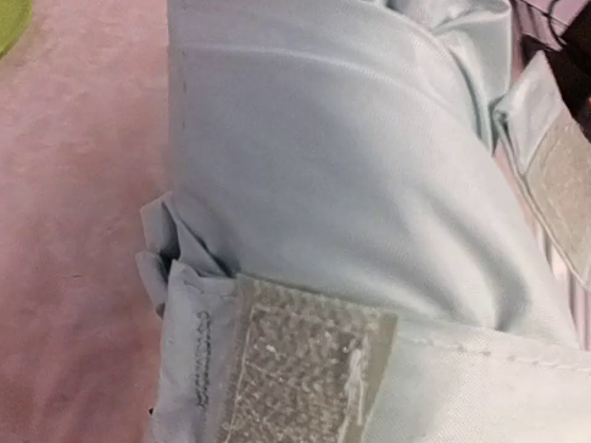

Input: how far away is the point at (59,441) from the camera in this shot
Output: 0.197 meters
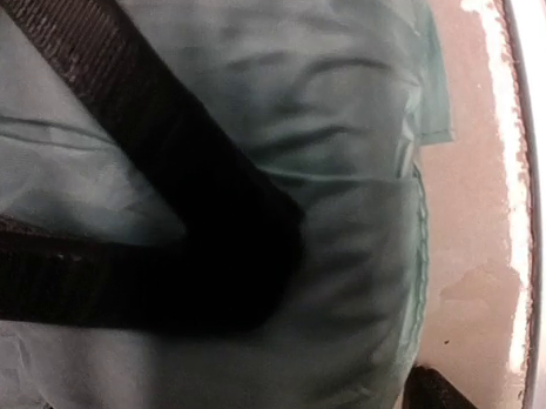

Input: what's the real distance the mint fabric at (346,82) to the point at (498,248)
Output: 0.054 meters
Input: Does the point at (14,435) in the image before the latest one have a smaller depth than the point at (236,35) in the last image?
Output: nope
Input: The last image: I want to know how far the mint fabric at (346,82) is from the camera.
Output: 0.069 meters
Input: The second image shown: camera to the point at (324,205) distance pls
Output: 0.071 meters
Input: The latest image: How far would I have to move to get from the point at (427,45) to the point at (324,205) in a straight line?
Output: 0.045 meters
